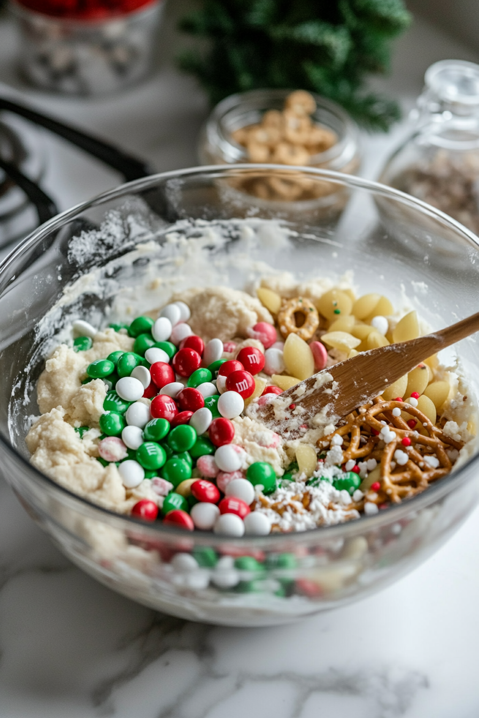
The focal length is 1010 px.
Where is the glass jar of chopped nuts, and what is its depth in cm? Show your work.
Position in the image: (282, 138)
Endpoints: (202, 129), (357, 148)
Size in the image = sqrt((357 - 202)**2 + (148 - 129)**2) = 156 px
True size ~ 10.0 cm
Distance from the camera = focal length * true size / size in the image = 1010 * 10.0 / 156 = 64.7 cm
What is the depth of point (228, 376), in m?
0.485
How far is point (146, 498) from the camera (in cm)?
45.3
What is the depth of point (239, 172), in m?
0.521
